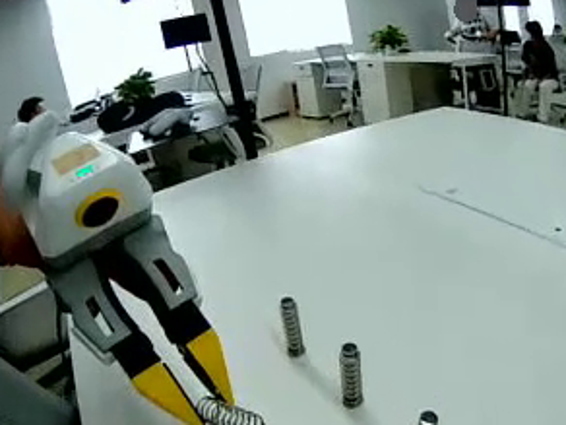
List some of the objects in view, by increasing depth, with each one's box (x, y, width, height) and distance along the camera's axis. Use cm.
- white desk: [87, 93, 144, 62]; 115.5 cm
- green potted plant: [116, 68, 39, 35]; 294.5 cm
- white desk: [349, 50, 149, 74]; 360.0 cm
- green potted plant: [370, 25, 39, 29]; 385.5 cm
- black monitor: [161, 14, 50, 35]; 393.6 cm
- office chair: [318, 45, 44, 83]; 425.5 cm

